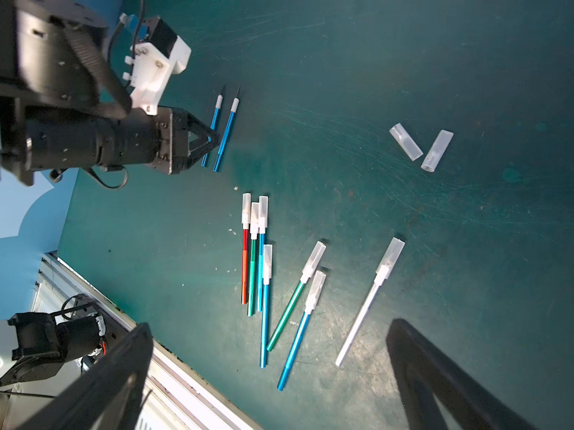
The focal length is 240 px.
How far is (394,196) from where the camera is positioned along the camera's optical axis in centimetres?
27.6

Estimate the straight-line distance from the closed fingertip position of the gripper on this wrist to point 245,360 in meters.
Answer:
0.270

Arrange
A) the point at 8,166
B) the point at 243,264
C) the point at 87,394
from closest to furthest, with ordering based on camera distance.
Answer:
the point at 87,394 < the point at 8,166 < the point at 243,264

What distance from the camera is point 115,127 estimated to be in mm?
209

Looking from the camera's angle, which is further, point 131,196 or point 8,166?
point 131,196

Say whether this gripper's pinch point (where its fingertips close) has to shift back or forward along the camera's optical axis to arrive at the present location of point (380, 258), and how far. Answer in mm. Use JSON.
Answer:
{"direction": "forward", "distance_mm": 180}

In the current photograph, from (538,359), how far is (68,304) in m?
0.732

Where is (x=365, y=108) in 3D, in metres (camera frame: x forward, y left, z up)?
(0.297, -0.094, 0.121)

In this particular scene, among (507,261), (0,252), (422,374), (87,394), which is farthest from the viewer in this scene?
(0,252)

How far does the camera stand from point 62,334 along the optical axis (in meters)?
0.382

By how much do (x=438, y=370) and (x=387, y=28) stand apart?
1.123 feet

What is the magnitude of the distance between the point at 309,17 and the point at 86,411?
1.401ft

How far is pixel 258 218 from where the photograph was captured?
33.4 centimetres

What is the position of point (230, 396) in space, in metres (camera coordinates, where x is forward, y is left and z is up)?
(0.330, 0.077, -0.226)

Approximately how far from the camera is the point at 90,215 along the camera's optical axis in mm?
510

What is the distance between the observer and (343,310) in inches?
11.27

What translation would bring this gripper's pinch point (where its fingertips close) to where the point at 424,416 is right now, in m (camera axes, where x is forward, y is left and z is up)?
(-0.011, -0.053, -0.015)

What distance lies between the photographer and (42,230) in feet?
1.785

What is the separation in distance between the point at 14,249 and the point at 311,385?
70.9cm

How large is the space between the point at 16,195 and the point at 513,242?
2.816 ft

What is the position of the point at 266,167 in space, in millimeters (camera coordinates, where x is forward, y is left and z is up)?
(343, 30, 65)

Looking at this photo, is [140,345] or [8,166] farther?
[8,166]

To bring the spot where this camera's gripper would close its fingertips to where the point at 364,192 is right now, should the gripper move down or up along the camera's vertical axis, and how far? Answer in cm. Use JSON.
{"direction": "up", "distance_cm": 7.1}

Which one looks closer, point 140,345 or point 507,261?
point 140,345

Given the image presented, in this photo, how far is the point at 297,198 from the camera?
1.048 feet

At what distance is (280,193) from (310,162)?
0.055 m

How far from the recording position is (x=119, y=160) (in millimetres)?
223
